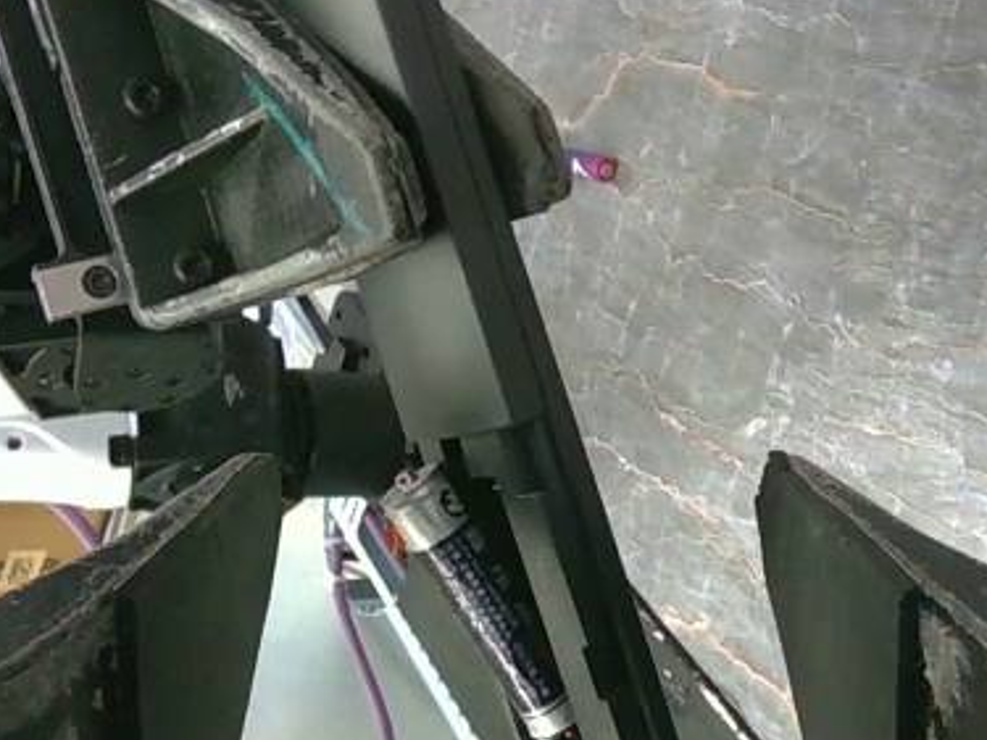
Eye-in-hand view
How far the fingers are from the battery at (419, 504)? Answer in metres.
0.014
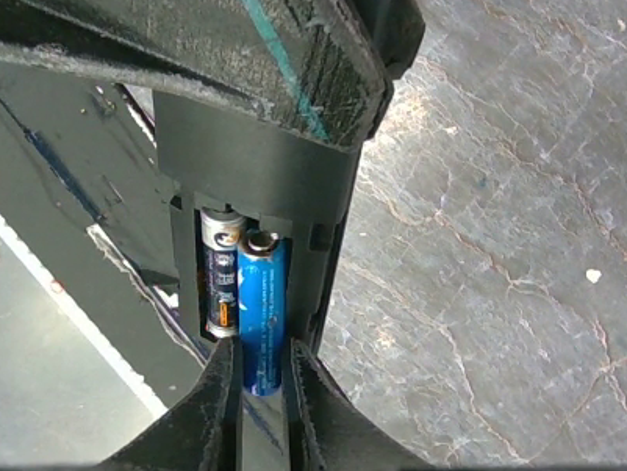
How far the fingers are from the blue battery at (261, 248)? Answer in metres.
0.033
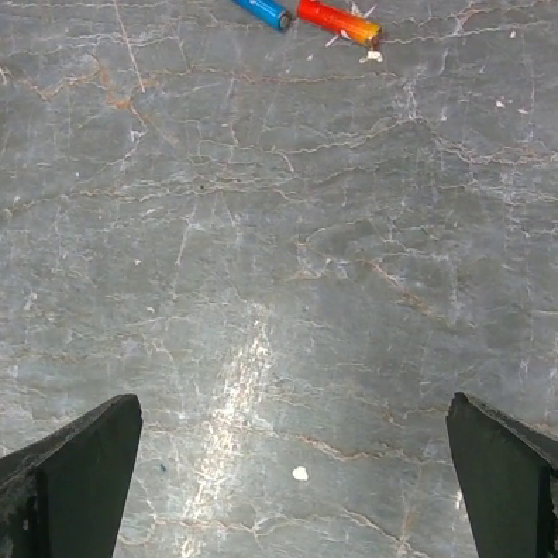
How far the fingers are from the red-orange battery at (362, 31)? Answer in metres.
0.198
